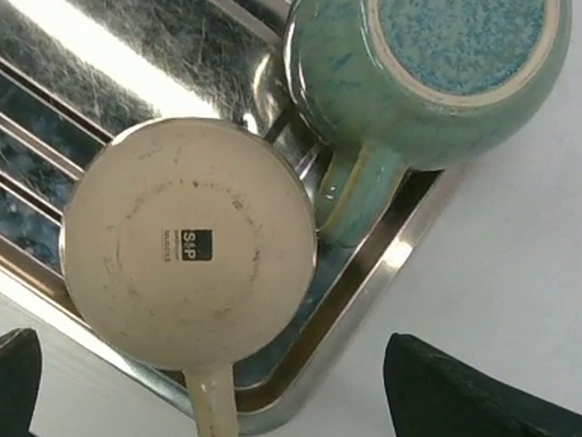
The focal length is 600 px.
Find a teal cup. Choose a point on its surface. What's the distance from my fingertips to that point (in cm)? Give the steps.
Where the fingertips would meet: at (211, 342), depth ≈ 14.9 cm
Teal cup: at (427, 38), depth ≈ 20.3 cm
Forward = object depth − fingertip depth = 20.3 − 14.9 = 5.4 cm
Right of the fingertips ≈ 7.3 cm
Down from the fingertips ≈ -9.7 cm
Straight-line distance = √(forward² + right² + down²) = √(5.4² + 7.3² + (-9.7)²) = 13.3 cm
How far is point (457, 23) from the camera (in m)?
0.204
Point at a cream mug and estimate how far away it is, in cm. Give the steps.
Position in the image: (188, 250)
Edge pixels: (134, 357), (242, 131)
Apparent size = √((242 − 134)² + (357 − 131)²) = 250 px
Real size ≈ 9.0 cm
Depth = focal length × real size ÷ apparent size = 600 × 9.0 ÷ 250 = 21.6 cm
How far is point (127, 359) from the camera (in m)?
0.292
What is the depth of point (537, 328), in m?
0.305
